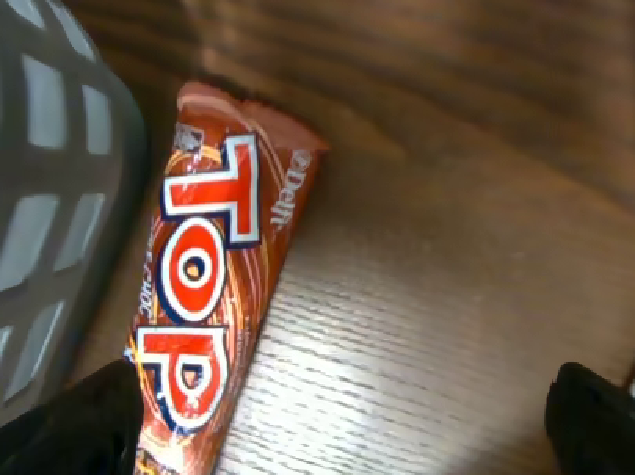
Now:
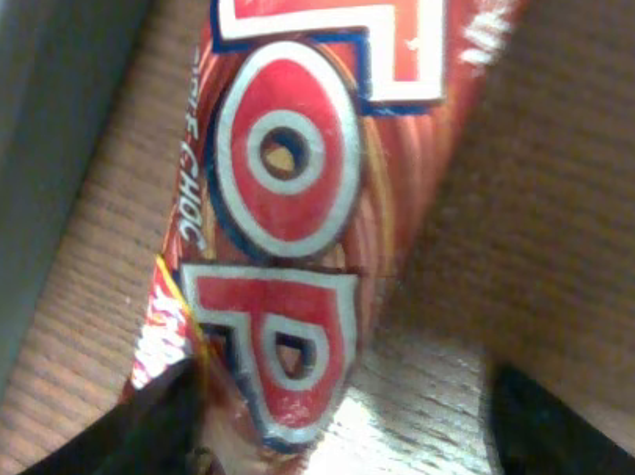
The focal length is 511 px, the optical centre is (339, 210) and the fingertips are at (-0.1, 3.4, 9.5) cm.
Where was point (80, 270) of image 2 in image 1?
[95, 350]
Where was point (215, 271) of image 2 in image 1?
[154, 330]
